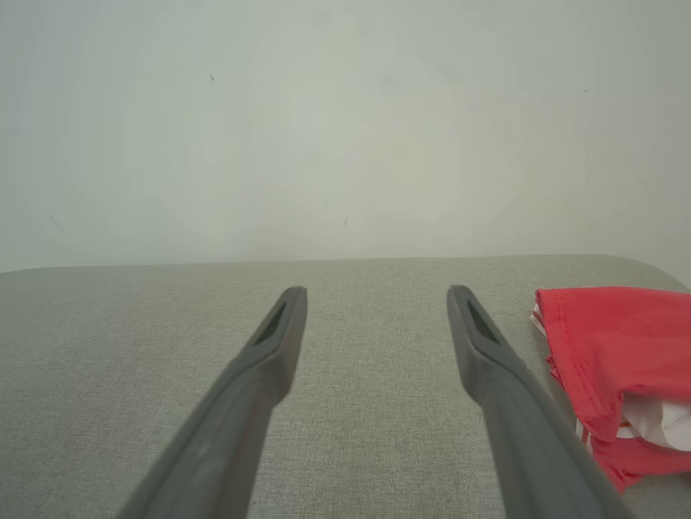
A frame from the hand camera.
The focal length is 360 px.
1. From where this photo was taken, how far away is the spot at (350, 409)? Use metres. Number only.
0.258
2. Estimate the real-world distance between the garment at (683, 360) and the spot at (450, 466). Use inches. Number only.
6.3
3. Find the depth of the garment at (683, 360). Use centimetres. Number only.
19.4
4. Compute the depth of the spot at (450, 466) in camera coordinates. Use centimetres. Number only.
21.3
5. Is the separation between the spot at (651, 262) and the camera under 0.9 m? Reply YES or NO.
YES.
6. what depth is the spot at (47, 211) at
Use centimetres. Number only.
71.5
